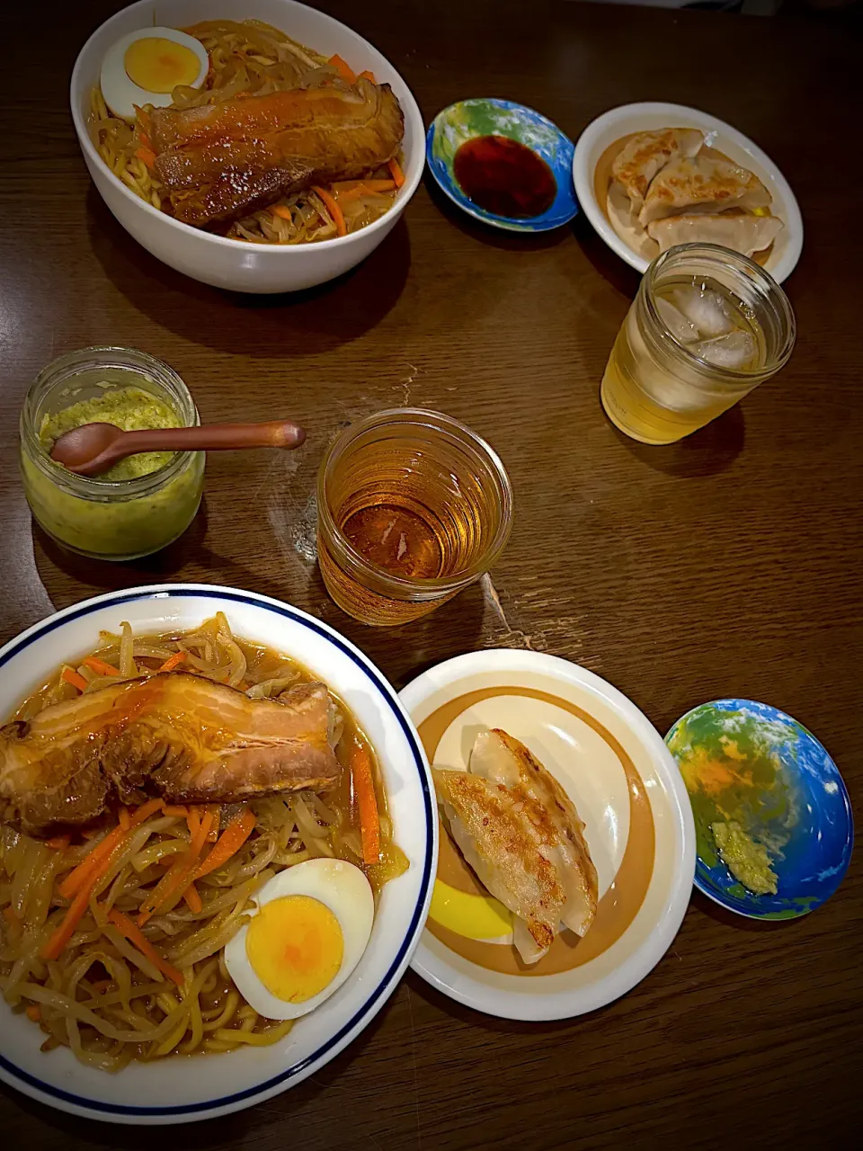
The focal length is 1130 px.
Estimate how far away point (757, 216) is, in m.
0.671
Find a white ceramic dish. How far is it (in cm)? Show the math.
Location: (600, 798)
Edges: (535, 653), (594, 1008)
Size in the image = √((594 − 535)² + (1008 − 653)²) = 360 px
Actual size ≈ 16.2 cm
Distance from the camera = focal length × actual size / size in the image = 1130 × 16.2 / 360 = 50.9 cm
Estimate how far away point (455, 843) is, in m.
0.490
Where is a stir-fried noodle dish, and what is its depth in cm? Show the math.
Location: (254, 137)
Edges: (91, 107), (399, 163)
Size in the image = √((399 − 91)² + (163 − 107)²) = 313 px
Actual size ≈ 15.6 cm
Distance from the camera = focal length × actual size / size in the image = 1130 × 15.6 / 313 = 56.3 cm
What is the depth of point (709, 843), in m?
0.516
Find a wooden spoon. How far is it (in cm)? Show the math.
Location: (131, 443)
Edges: (50, 450), (304, 432)
Size in the image = √((304 − 50)² + (450 − 432)²) = 255 px
Actual size ≈ 10.1 cm
Distance from the camera = focal length × actual size / size in the image = 1130 × 10.1 / 255 = 44.8 cm
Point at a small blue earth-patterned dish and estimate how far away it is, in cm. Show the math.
Location: (764, 806)
Edges: (716, 700), (813, 909)
Size in the image = √((813 − 716)² + (909 − 700)²) = 230 px
Actual size ≈ 10.9 cm
Distance from the camera = focal length × actual size / size in the image = 1130 × 10.9 / 230 = 53.6 cm
